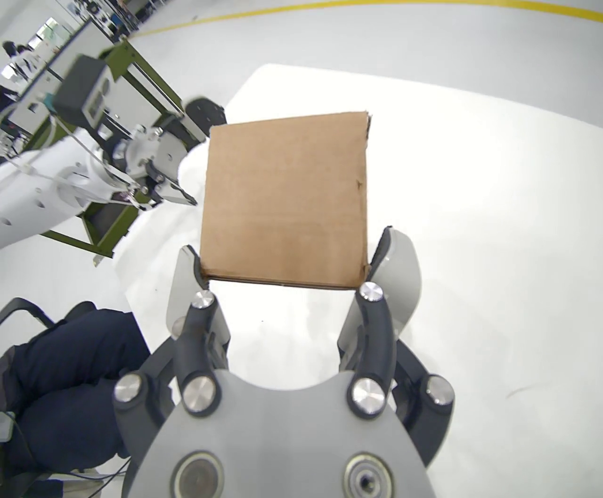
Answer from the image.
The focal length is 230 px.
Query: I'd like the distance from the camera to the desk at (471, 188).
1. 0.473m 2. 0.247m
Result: 2
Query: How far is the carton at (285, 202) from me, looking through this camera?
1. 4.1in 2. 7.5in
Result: 1
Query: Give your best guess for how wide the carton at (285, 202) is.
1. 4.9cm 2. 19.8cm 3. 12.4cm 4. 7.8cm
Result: 4
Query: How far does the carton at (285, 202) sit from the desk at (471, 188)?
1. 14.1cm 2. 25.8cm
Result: 2
